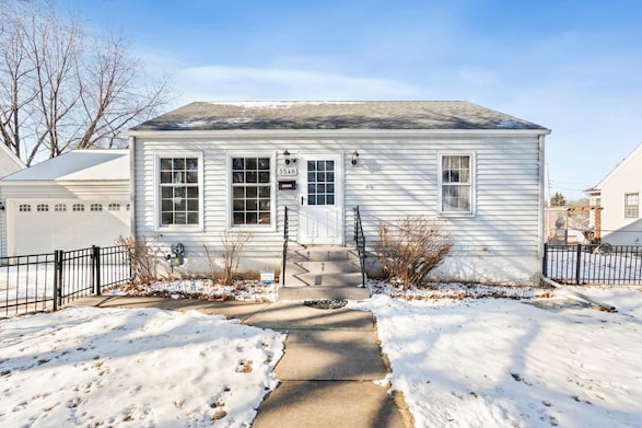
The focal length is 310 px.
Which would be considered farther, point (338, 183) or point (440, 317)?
point (338, 183)

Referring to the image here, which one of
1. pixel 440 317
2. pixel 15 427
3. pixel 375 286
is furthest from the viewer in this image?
pixel 375 286

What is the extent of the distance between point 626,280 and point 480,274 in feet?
12.4

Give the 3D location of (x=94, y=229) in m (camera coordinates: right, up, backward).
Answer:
(-7.60, -0.50, -10.35)

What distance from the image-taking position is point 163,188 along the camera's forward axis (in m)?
8.17

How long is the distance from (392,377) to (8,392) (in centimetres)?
382

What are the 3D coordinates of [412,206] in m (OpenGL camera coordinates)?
(2.41, 0.21, -8.11)

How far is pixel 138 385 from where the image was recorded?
3.12m

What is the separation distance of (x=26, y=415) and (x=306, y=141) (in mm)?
6959

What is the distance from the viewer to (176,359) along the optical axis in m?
3.64

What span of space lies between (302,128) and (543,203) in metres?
6.44

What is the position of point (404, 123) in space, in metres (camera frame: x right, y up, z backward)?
(2.27, 2.49, -8.46)

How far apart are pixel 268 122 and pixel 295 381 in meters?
6.94

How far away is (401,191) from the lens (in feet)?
26.7

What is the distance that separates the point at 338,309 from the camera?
5.65 m

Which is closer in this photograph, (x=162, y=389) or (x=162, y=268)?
(x=162, y=389)

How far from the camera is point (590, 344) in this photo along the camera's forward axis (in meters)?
4.19

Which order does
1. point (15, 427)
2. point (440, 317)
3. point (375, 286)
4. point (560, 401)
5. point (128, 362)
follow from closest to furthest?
point (15, 427), point (560, 401), point (128, 362), point (440, 317), point (375, 286)

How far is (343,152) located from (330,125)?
2.84ft

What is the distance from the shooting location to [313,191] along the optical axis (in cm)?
820

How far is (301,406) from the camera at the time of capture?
2886mm

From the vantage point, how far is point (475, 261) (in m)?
8.06

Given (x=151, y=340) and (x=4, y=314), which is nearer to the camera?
(x=151, y=340)
